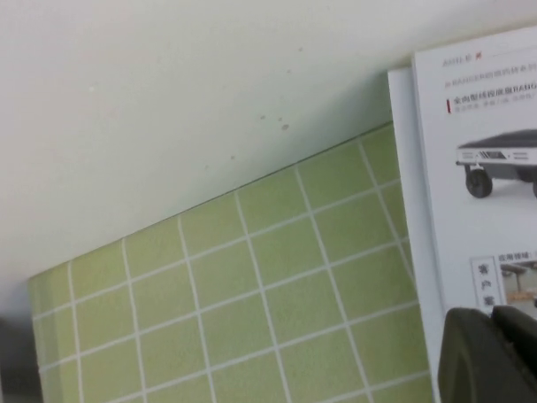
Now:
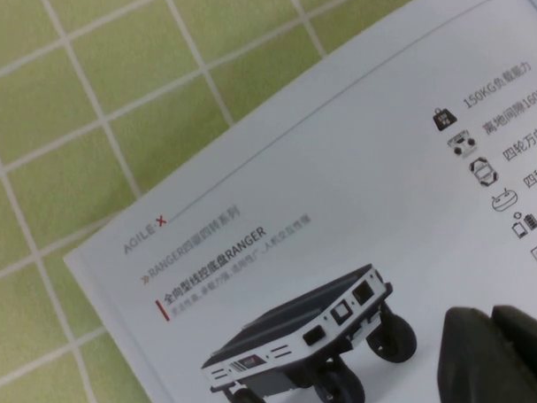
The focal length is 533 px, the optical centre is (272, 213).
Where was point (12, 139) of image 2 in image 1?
[335, 244]
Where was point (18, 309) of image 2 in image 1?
[329, 356]
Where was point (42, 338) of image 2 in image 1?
[343, 380]
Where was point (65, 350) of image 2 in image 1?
[358, 391]
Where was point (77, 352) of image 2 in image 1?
[366, 394]
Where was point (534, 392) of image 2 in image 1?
on the gripper
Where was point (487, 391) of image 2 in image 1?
on the gripper
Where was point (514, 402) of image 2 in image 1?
on the gripper
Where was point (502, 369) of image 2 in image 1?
on the gripper
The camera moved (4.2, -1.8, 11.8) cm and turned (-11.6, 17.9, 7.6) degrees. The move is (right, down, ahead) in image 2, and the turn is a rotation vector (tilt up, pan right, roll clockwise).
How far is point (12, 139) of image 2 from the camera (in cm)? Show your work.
Same point in image 1: (335, 244)
Lens distortion: small
With the camera's turn undone = (335, 244) rotated by (11.6, -17.9, -7.6) degrees = (163, 137)
Parallax in x = 163 − 12 = 151 px
Pixels from centre = 163 − 272 = -109 px
Depth = (focal length × move right − pixels from centre × move ahead) / parallax = (533 × 4.2 − (-109) × 11.8) / 151 = (2238.6 − (-1286.2)) / 151 = 3524.8 / 151 = 23.3 cm
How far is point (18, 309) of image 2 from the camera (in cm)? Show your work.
Same point in image 1: (329, 356)
Lens distortion: small
With the camera's turn undone = (329, 356) rotated by (11.6, -17.9, -7.6) degrees = (173, 248)
Parallax in x = 173 − 18 = 155 px
Pixels from centre = 173 − 272 = -99 px
Depth = (focal length × move right − pixels from centre × move ahead) / parallax = (533 × 4.2 − (-99) × 11.8) / 155 = (2238.6 − (-1168.2)) / 155 = 3406.8 / 155 = 22.0 cm
